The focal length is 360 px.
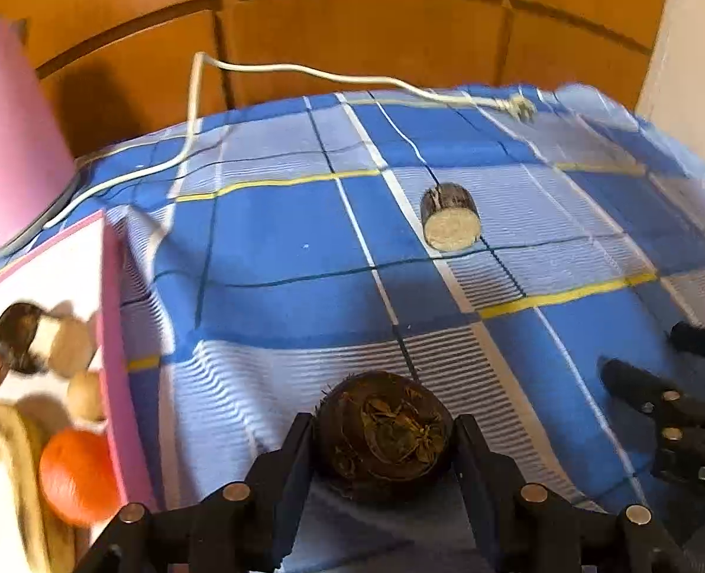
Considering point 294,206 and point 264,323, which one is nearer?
point 264,323

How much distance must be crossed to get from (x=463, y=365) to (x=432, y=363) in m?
0.015

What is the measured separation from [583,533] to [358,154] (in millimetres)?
303

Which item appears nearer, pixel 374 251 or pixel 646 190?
pixel 374 251

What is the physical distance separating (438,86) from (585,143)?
0.733ft

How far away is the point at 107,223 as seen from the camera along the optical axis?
20.4 cm

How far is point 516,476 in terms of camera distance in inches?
2.93

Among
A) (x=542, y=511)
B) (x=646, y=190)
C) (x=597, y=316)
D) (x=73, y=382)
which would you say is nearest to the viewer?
(x=542, y=511)

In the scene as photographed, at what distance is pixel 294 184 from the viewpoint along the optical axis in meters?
0.270

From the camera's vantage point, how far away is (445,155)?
0.995 feet

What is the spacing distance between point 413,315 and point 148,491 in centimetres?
14.7

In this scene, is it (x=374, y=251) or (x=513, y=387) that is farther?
(x=374, y=251)

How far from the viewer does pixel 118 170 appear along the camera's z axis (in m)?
0.312

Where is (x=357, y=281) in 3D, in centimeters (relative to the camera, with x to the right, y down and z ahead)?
(0.3, -0.3, 19.9)

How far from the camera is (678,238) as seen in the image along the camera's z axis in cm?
24.2

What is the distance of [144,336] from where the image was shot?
0.171 metres

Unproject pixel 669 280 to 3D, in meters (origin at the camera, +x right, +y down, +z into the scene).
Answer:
(0.239, -0.013, 0.200)

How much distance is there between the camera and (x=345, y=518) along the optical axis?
112 mm

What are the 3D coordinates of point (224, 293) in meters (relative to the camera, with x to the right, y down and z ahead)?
(-0.069, 0.002, 0.189)

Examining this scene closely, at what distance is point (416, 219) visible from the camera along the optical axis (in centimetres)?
23.9

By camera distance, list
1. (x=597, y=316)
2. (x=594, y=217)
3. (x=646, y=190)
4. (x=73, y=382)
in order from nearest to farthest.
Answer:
(x=73, y=382) → (x=597, y=316) → (x=594, y=217) → (x=646, y=190)

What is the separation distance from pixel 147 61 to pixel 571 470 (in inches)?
21.77

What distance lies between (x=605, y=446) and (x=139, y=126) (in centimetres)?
56.6
